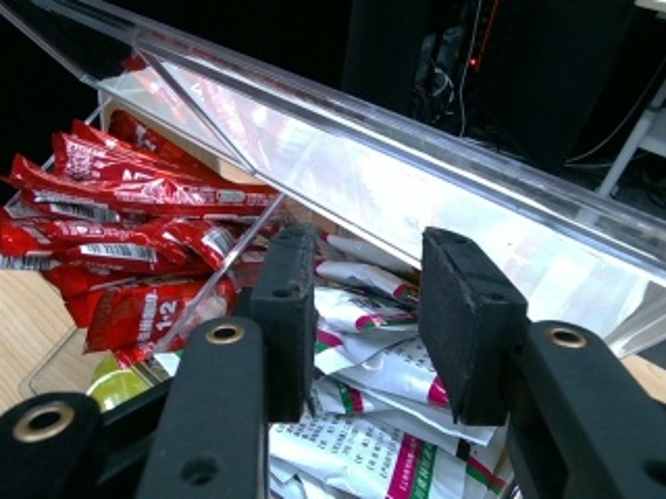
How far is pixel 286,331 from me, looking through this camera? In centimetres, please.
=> 7.5 centimetres
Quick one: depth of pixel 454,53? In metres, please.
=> 1.737 metres
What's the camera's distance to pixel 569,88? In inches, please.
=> 57.2 inches
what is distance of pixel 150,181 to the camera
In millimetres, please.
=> 221 millimetres
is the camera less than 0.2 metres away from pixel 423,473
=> yes
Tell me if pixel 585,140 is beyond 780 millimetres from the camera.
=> yes
